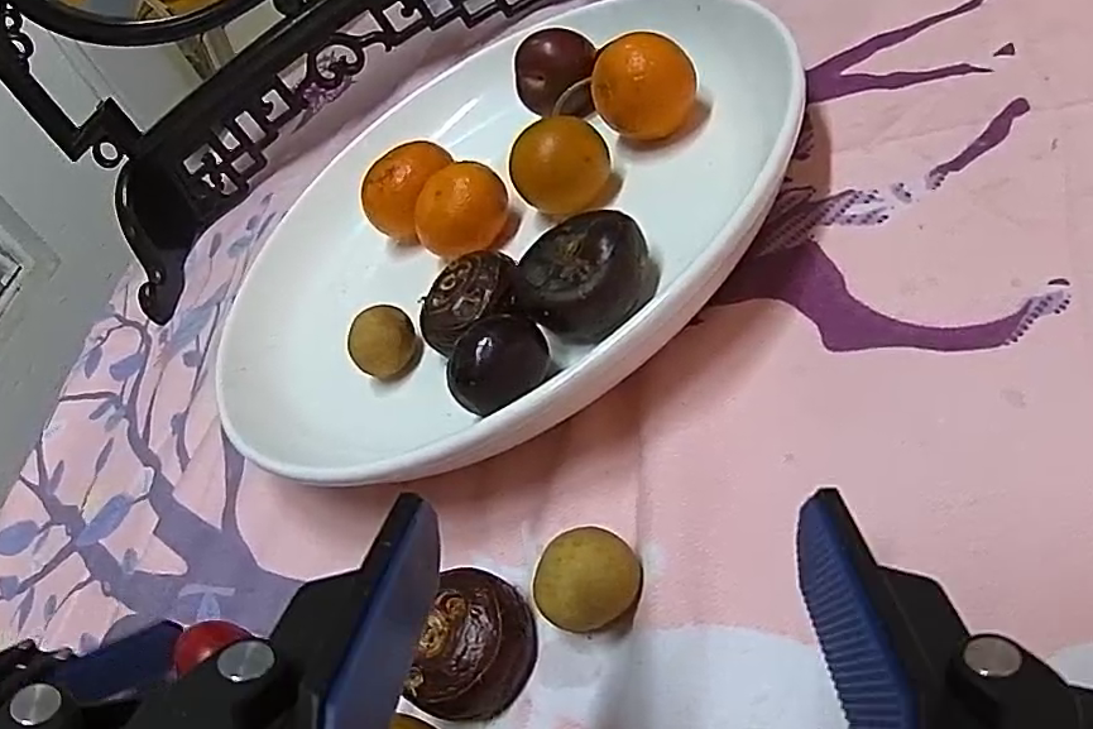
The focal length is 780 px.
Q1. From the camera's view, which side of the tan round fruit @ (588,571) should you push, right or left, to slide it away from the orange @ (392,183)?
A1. left

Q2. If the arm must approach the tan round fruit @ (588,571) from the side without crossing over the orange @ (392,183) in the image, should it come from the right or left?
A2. right

